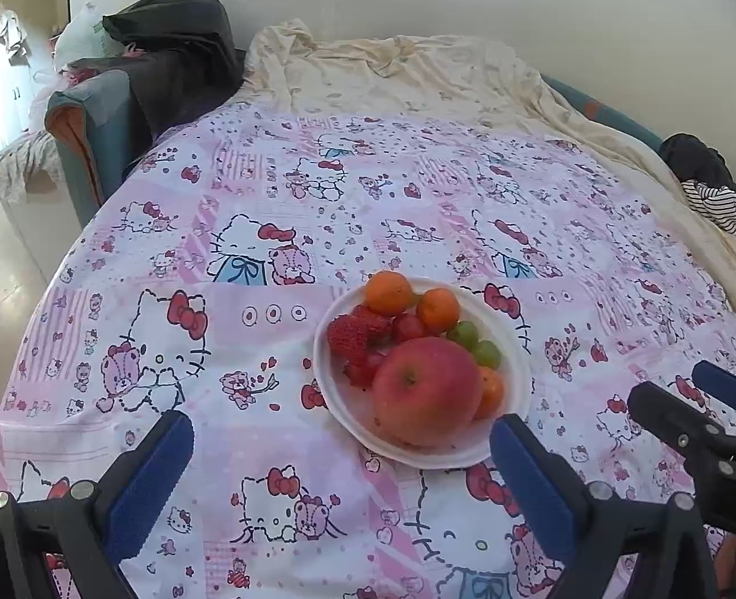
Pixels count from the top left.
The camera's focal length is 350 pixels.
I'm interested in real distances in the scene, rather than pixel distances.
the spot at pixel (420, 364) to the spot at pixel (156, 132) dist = 56.4 cm.
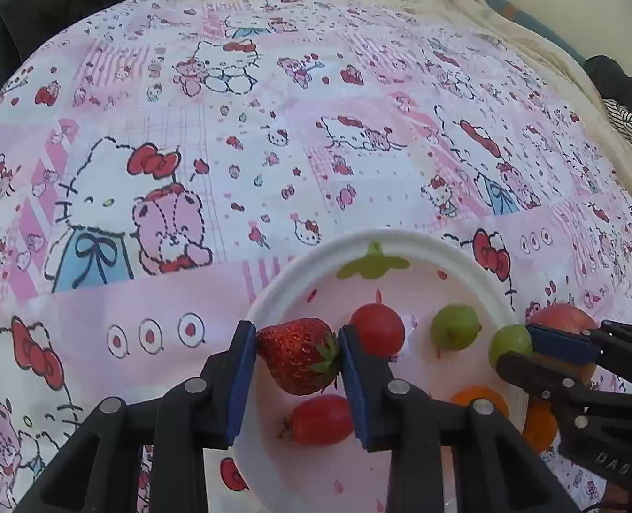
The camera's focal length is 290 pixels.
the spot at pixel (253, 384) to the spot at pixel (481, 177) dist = 25.3 cm.
